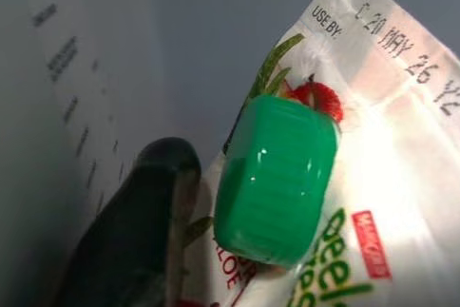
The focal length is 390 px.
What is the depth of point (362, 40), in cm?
7.7
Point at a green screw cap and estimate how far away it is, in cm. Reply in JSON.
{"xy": [275, 179], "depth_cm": 6.1}
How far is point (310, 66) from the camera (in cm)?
8.2
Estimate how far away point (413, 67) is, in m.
0.067
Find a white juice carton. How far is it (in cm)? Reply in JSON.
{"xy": [381, 197], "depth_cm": 6.3}
